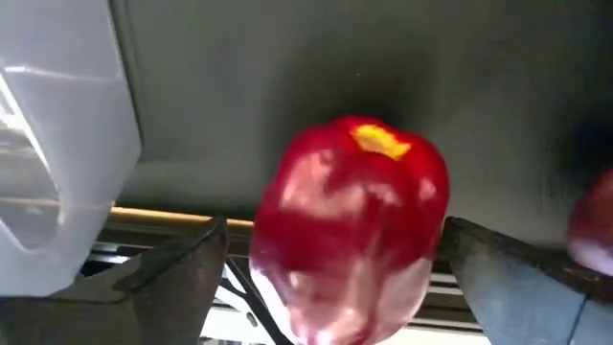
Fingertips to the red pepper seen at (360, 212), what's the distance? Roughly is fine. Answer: Roughly 2 cm.
